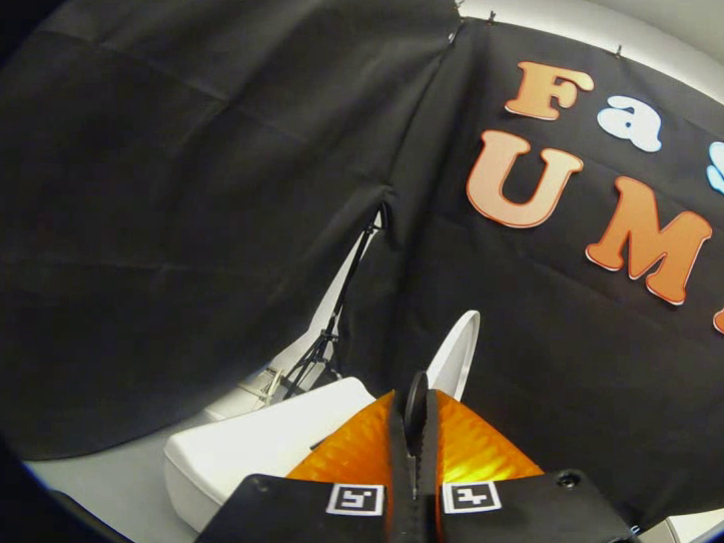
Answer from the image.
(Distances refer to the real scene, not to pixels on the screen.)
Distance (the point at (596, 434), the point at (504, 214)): 96.5cm
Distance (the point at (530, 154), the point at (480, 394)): 98.6cm
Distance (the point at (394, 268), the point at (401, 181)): 39.8cm
